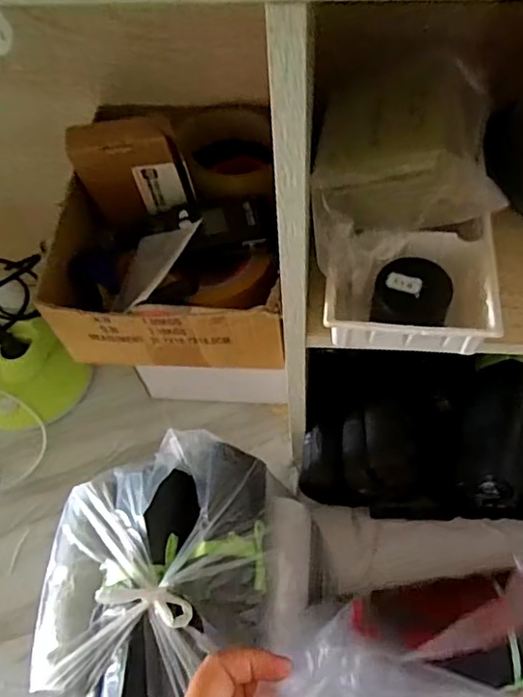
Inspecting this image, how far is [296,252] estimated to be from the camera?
0.327m

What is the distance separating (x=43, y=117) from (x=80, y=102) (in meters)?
0.049

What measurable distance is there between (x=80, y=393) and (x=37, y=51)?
347 mm

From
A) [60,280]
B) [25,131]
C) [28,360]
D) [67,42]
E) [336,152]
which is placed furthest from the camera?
[28,360]

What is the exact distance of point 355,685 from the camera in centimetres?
34.3

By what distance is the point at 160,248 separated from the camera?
44.0 centimetres

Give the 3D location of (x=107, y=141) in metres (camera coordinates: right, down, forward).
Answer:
(-0.116, -0.156, 0.438)

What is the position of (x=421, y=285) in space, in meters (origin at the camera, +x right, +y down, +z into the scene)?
(0.107, -0.042, 0.375)

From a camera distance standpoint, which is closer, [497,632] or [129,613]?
[129,613]

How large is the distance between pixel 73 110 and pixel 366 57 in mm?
290

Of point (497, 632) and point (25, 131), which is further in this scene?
point (25, 131)

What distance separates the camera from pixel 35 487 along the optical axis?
2.033 feet

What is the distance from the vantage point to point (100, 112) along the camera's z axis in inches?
20.76

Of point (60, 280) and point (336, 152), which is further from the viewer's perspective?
point (60, 280)

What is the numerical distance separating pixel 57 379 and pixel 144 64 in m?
0.347

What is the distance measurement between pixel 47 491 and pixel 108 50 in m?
0.441

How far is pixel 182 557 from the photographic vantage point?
0.424 m

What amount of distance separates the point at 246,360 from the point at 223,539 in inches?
5.50

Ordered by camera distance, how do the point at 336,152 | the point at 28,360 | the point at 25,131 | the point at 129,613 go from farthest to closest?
the point at 28,360 > the point at 25,131 > the point at 129,613 > the point at 336,152

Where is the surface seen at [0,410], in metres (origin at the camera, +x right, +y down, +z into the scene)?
(-0.288, 0.069, 0.634)

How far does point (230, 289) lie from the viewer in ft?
1.501

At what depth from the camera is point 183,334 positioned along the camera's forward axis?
43.1cm

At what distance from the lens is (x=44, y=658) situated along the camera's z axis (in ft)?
1.350
